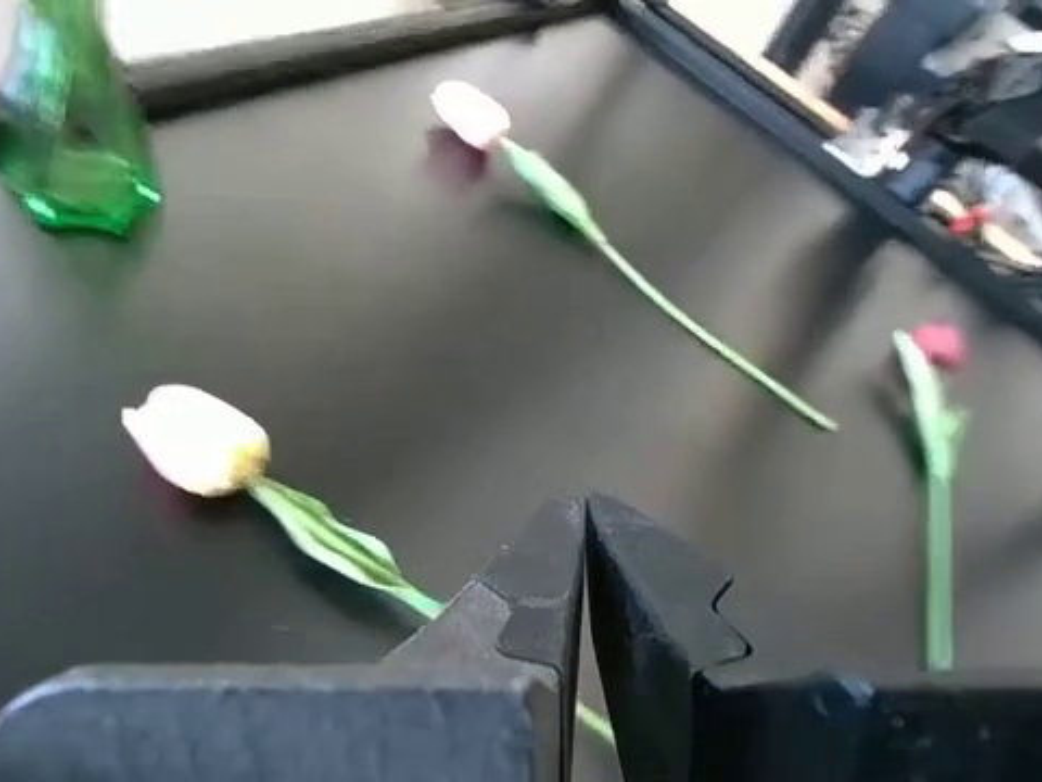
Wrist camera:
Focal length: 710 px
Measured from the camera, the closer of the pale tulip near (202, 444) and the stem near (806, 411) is the pale tulip.
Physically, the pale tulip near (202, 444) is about 2in in length.
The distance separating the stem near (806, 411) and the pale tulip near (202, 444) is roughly 14in.
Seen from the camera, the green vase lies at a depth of 12in.
